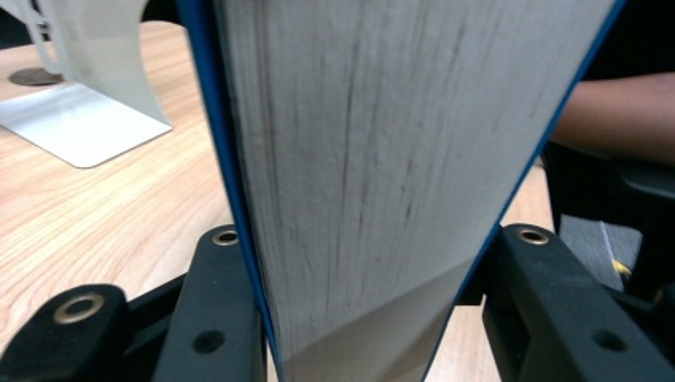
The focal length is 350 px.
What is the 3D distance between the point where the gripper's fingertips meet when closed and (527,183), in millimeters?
301

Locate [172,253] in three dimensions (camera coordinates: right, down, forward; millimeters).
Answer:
(-102, 39, 213)

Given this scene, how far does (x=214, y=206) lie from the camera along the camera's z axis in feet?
0.82

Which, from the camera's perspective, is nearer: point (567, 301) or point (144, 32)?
point (567, 301)

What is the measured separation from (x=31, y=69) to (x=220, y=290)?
0.45 metres

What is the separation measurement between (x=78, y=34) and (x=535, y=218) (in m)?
0.45

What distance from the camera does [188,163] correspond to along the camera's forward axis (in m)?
0.29

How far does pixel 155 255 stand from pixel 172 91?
0.23 metres

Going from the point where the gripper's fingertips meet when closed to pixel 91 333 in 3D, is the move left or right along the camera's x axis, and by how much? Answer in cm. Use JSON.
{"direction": "left", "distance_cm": 4.8}

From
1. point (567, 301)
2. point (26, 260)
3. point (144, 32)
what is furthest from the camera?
point (144, 32)

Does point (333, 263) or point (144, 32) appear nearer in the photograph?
point (333, 263)

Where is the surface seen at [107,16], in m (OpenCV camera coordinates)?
(-0.193, -0.147, 0.287)

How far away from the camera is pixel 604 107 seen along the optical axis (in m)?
0.35

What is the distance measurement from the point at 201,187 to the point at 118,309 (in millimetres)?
219

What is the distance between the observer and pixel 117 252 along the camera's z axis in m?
0.21

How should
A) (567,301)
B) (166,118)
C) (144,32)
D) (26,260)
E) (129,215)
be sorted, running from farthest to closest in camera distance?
1. (144,32)
2. (166,118)
3. (129,215)
4. (26,260)
5. (567,301)

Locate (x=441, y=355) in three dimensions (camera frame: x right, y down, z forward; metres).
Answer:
(0.058, 0.091, 0.190)

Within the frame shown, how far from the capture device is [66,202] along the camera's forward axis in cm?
23.0

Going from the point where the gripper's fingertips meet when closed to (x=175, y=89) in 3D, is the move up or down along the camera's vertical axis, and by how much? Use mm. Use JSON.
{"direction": "up", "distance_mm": 115}

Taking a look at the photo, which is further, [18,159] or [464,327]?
[18,159]

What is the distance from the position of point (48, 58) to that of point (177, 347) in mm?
398

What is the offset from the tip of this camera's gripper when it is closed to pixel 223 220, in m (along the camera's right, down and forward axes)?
(-0.090, 0.018, 0.131)

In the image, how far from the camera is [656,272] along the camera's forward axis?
1.294 feet

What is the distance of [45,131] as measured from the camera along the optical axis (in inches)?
11.17

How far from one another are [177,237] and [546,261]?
0.21 m

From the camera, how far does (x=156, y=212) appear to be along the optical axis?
23.7 cm

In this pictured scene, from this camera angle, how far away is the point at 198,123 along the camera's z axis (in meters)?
0.34
